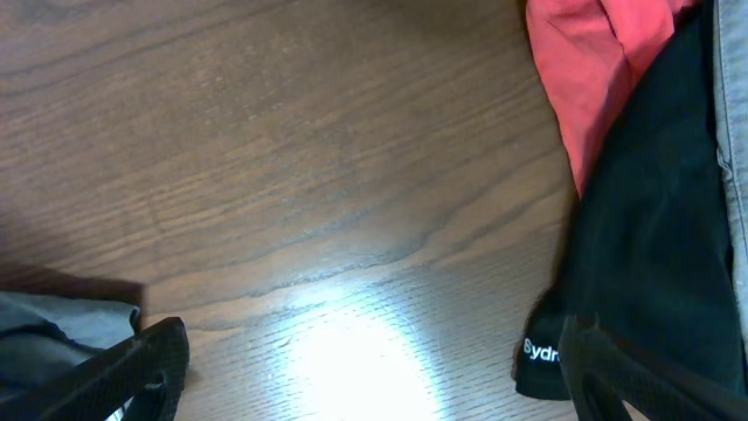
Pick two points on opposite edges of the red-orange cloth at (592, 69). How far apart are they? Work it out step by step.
True size ≈ 7.3 cm
Edge pixels: (528, 30), (630, 92)
Apparent size = √((630 - 528)² + (92 - 30)²) = 119 px
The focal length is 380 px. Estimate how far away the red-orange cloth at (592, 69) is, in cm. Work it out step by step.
Depth = focal length × true size / apparent size = 380 × 7.3 / 119 = 23.3 cm
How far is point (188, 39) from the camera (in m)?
0.239
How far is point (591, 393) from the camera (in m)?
0.081
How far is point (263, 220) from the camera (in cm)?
25.5
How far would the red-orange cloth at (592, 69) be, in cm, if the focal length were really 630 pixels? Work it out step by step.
Depth = focal length × true size / apparent size = 630 × 7.3 / 119 = 38.6 cm
